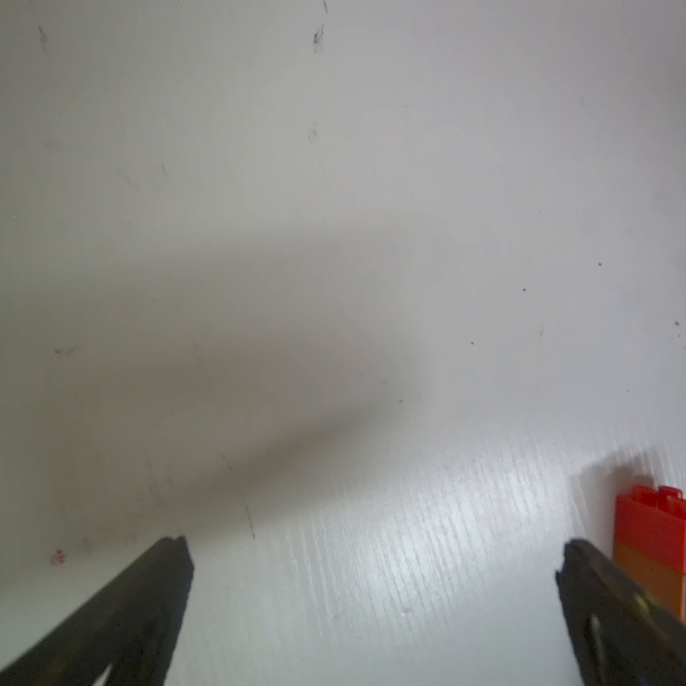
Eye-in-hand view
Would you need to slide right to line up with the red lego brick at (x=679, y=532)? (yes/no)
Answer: Yes
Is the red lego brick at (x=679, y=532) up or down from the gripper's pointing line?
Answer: Move the gripper down.
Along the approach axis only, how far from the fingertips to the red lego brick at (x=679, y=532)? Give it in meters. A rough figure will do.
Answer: Something like 0.04 meters.
